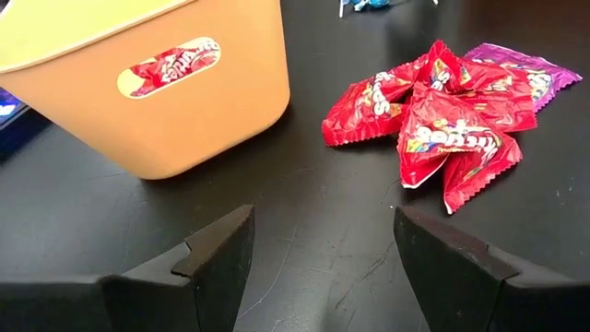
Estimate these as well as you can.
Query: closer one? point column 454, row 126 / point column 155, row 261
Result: Point column 155, row 261
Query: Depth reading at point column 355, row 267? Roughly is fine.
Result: Around 17cm
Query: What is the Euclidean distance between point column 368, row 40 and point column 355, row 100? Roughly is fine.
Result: Around 13cm
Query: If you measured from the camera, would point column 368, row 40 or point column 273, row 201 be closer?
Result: Point column 273, row 201
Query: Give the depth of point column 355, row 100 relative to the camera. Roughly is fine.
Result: Around 22cm
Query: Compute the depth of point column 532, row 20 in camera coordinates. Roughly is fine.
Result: Around 28cm
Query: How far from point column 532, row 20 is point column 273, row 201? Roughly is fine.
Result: Around 29cm
